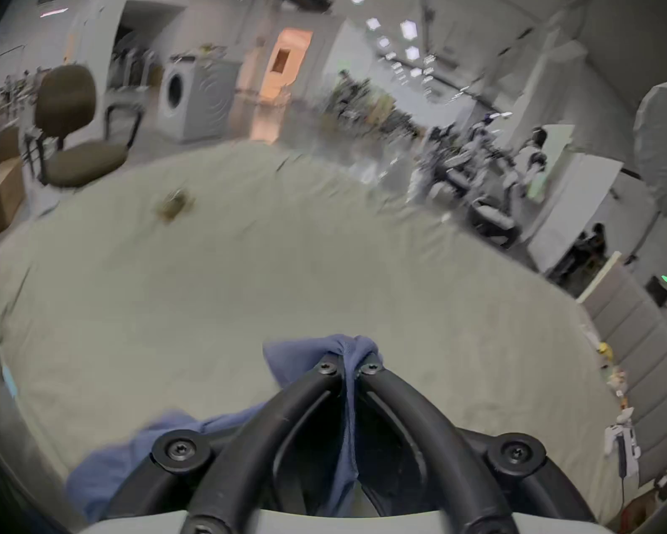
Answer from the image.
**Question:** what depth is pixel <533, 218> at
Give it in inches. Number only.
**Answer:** 113.3

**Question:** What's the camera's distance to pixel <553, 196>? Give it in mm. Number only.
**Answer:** 2458

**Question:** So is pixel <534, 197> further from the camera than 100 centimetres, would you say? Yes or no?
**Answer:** Yes

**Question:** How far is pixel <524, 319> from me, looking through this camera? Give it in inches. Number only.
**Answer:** 22.7

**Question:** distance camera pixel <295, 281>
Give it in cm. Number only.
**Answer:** 42.6

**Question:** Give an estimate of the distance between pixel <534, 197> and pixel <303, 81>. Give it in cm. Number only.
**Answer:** 635.2

